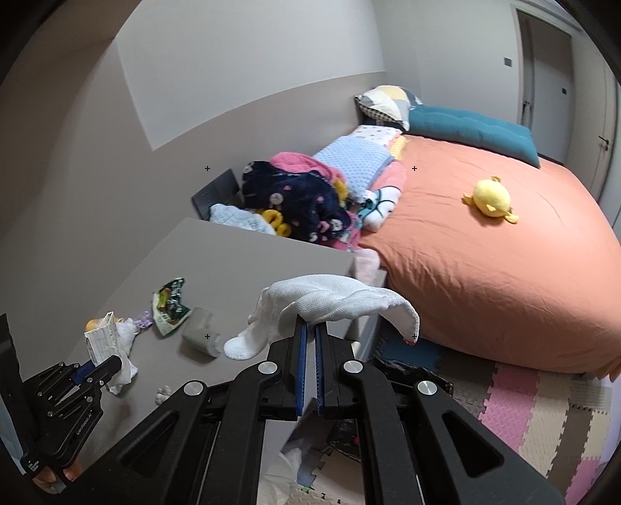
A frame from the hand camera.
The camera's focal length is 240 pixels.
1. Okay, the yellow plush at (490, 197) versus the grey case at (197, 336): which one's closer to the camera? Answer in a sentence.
That would be the grey case.
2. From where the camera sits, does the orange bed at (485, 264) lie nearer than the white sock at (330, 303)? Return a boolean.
false
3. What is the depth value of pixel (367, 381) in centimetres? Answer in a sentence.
That's 7.1cm.
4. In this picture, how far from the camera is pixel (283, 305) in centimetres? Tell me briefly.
Depth: 12.7cm.
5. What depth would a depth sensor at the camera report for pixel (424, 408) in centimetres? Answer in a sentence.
Pixel (424, 408) sits about 5.6cm away.
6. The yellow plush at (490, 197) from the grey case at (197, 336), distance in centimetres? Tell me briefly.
About 104.7cm.
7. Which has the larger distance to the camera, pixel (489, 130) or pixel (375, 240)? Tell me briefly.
Pixel (489, 130), by depth.
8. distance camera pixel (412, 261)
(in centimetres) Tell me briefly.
About 73.6cm from the camera.
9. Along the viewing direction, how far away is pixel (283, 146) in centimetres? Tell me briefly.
Somewhere near 90.7cm.
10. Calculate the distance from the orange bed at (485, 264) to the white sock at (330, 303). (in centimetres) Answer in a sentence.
It comes to 78.8cm.
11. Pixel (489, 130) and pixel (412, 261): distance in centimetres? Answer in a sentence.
I get 141.3cm.
